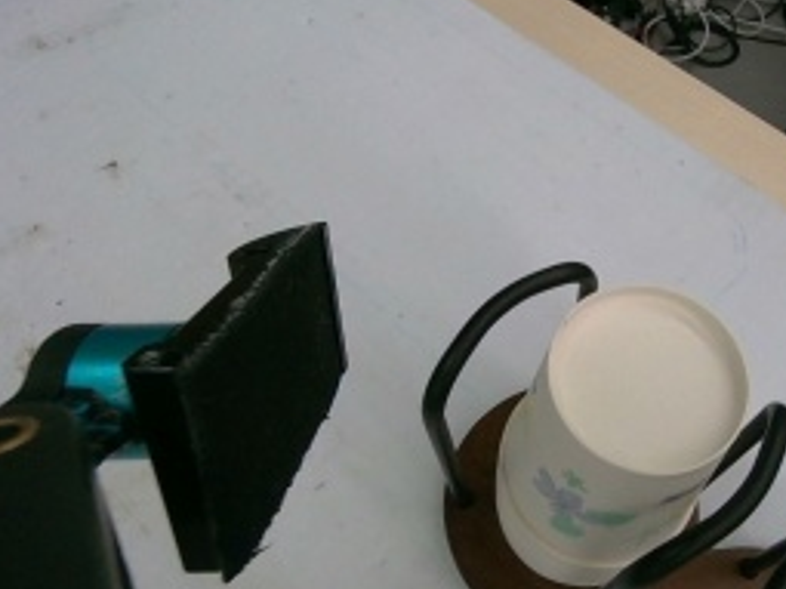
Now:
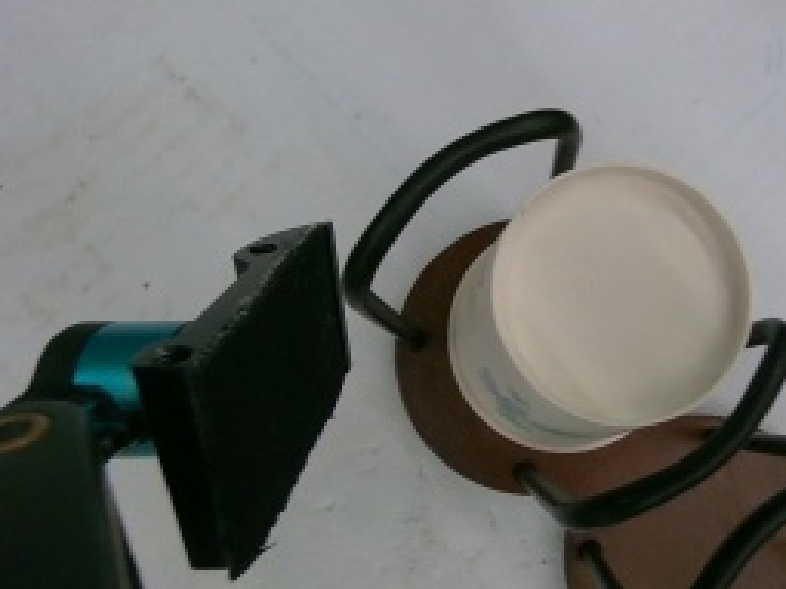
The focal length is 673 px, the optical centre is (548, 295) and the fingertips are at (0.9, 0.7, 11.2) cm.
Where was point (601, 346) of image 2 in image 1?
[636, 420]
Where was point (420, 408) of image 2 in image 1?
[471, 564]
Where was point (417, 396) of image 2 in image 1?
[467, 552]
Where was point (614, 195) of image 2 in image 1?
[633, 310]
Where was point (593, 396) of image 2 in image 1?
[636, 459]
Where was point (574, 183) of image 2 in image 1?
[600, 302]
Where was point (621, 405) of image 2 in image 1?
[659, 464]
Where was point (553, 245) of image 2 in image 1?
[588, 347]
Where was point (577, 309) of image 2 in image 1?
[614, 394]
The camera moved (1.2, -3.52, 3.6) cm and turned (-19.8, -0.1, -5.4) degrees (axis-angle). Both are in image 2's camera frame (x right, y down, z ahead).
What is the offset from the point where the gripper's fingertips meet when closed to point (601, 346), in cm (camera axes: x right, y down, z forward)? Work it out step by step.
Match in image 1: (636, 420)
Lens distortion: small
Without the rotation = (636, 420) rotated by (19.8, 0.1, 5.4) degrees = (636, 193)
Shift in y = 193 − 346 = -153 px
Pixels from centre = 193 − 295 = -102 px
Depth = (focal length × move down − pixels from centre × move ahead) ÷ shift = (673 × (-3.52) − (-102) × 3.6) ÷ (-153) = (-2368.96 − (-367.2)) ÷ (-153) = -2001.76 ÷ (-153) = 13.1 cm
Right of the camera = (x − centre x) × depth ÷ focal length = (601 − 548) × 13.1 ÷ 673 = 1.0 cm
Down from the camera = (y − centre y) × depth ÷ focal length = (346 − 295) × 13.1 ÷ 673 = 1.0 cm
Offset = (right, down, depth) − fingertips = (1.0, 1.0, 13.1) − (0.9, 0.7, 11.2) = (0.1, 0.3, 1.9) cm
Between the fingers? no
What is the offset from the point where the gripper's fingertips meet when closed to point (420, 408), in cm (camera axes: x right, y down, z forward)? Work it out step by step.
Match in image 1: (471, 564)
Lens distortion: small
Without the rotation = (471, 564) rotated by (19.8, 0.1, 5.4) degrees = (465, 311)
Shift in y = 311 − 408 = -97 px
Pixels from centre = 311 − 295 = 16 px
Depth = (focal length × move down − pixels from centre × move ahead) ÷ shift = (673 × (-3.52) − 16 × 3.6) ÷ (-97) = (-2368.96 − 57.6) ÷ (-97) = -2426.56 ÷ (-97) = 25.0 cm
Right of the camera = (x − centre x) × depth ÷ focal length = (420 − 548) × 25.0 ÷ 673 = -4.8 cm
Down from the camera = (y − centre y) × depth ÷ focal length = (408 − 295) × 25.0 ÷ 673 = 4.2 cm
Offset = (right, down, depth) − fingertips = (-4.8, 4.2, 25.0) − (0.9, 0.7, 11.2) = (-5.7, 3.5, 13.8) cm
Between the fingers? no
